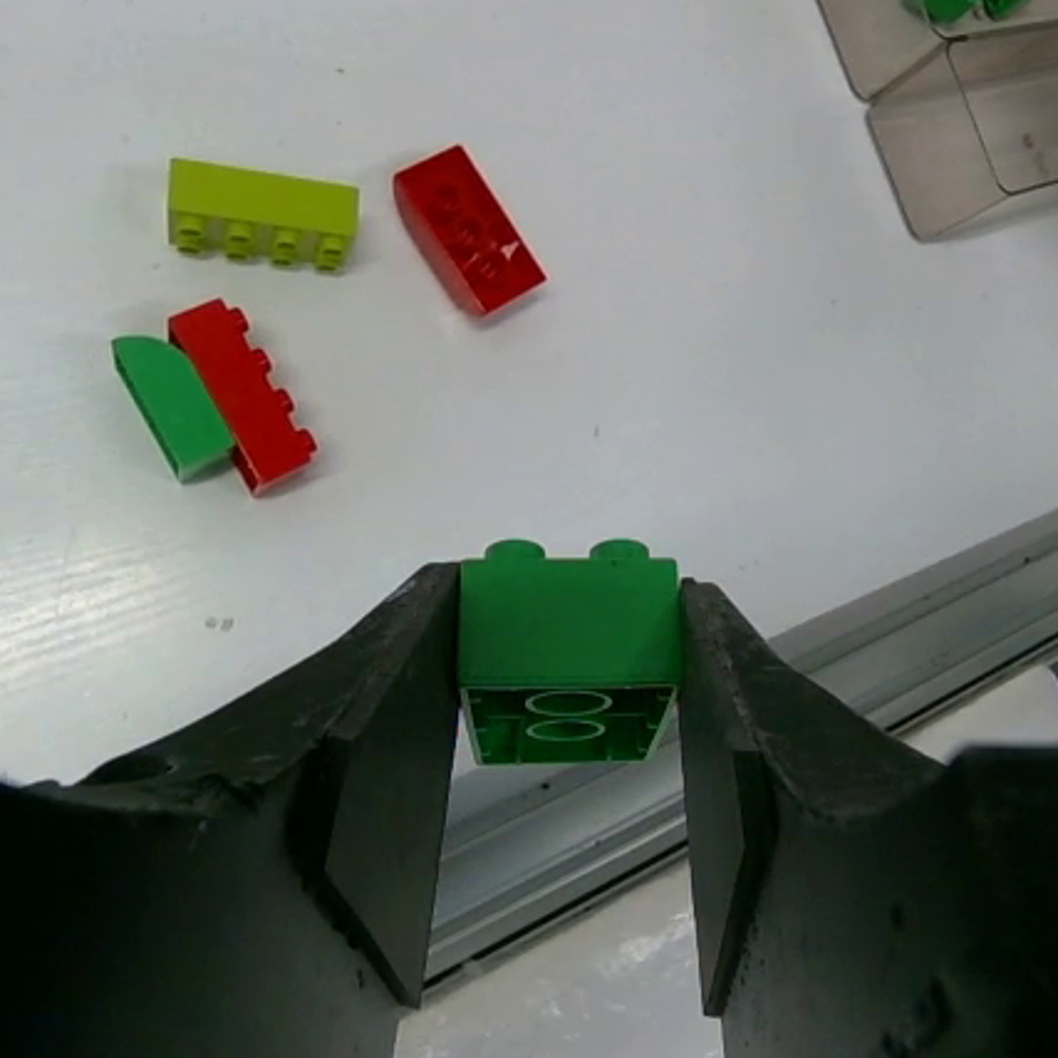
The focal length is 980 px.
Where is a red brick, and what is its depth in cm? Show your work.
Position in the image: (467, 231)
Edges: (419, 164), (508, 304)
Apparent size = sqrt((508 - 419)^2 + (304 - 164)^2) = 166 px
Real size: about 6.3 cm
Depth = focal length * real size / apparent size = 980 * 6.3 / 166 = 37.2 cm
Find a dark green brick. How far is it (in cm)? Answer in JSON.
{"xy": [566, 660], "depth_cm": 13.5}
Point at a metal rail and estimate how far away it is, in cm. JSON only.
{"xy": [1056, 603], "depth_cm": 51.2}
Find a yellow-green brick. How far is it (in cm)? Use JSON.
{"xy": [266, 214], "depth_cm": 33.7}
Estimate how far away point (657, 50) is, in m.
0.454
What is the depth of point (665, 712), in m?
0.150
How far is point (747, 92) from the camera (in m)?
0.473
